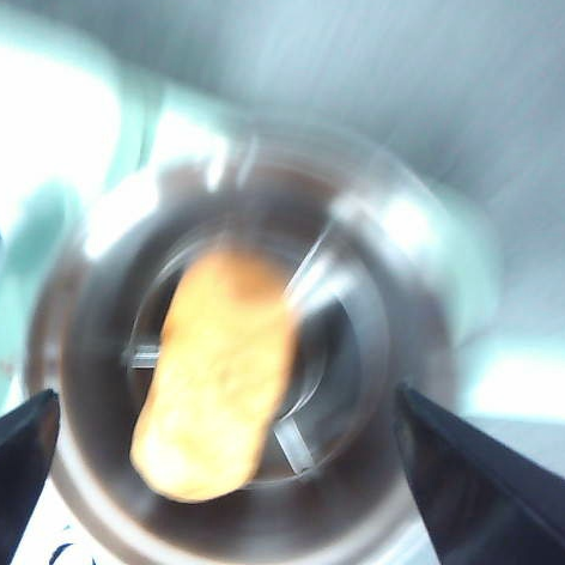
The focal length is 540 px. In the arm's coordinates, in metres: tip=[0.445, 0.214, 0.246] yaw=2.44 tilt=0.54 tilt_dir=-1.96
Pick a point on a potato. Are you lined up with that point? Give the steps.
Potato: pixel (229, 336)
Spot straight below the gripper: (263, 385)
Error right in the picture ≈ -0.012 m
Error up in the picture ≈ 0.017 m
Picture right, in the arm's axes = (cos(yaw), sin(yaw)) = (cos(2.44), sin(2.44)) = (-0.764, 0.645)
Picture up, in the arm's axes = (-sin(yaw), cos(yaw)) = (-0.645, -0.764)
Move = error right · picture right + error up · picture up = -0.012 · (-0.764, 0.645) + 0.017 · (-0.645, -0.764) = (-0.002, -0.021) m
Target = tip + move = (0.445, 0.214) + (-0.002, -0.021) = (0.443, 0.193) m
Distance to move = √((-0.002)² + (-0.021)²) = 0.021 m
Lined up (within 0.02 m)? 0.021 ≥ 0.02, so no
